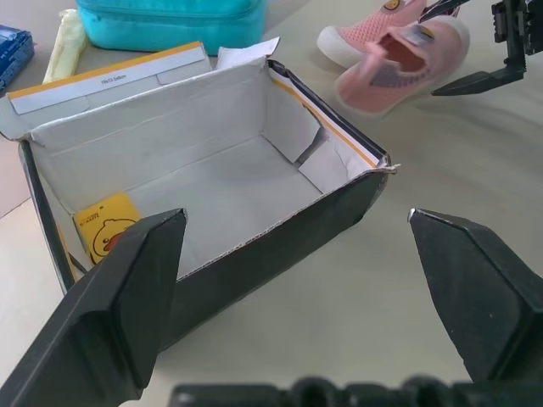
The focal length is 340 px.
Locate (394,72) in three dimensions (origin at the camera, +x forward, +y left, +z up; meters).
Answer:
(0.296, -0.110, 0.118)

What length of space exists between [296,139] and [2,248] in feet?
0.71

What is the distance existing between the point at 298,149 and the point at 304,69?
0.425 feet

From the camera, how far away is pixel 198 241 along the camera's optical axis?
0.754 feet

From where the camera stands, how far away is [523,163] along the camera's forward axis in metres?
0.29

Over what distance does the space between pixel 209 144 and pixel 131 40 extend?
7.73 inches

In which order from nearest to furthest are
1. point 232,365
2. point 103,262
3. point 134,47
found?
point 103,262, point 232,365, point 134,47

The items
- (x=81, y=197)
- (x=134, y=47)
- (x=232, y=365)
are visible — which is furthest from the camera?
(x=134, y=47)

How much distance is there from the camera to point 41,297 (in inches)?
7.86

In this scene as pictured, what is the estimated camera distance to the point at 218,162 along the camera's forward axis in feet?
0.90

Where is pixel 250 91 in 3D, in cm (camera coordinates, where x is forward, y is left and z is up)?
(27.0, 1.7, 9.1)

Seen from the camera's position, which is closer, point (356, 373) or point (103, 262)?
point (103, 262)

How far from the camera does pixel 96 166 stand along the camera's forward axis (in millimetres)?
226

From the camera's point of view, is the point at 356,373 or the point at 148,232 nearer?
the point at 148,232

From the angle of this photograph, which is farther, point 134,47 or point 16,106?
point 134,47

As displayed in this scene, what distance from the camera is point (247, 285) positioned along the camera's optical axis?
0.635 ft

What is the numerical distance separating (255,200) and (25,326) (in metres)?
0.16

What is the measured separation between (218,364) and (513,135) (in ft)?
1.06

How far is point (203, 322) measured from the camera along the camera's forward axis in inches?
7.55

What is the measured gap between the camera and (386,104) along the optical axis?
0.31 metres

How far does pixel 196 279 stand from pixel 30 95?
193mm

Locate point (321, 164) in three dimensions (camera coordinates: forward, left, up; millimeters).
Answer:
(250, -37, 30)

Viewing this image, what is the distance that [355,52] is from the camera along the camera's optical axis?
34.5 centimetres
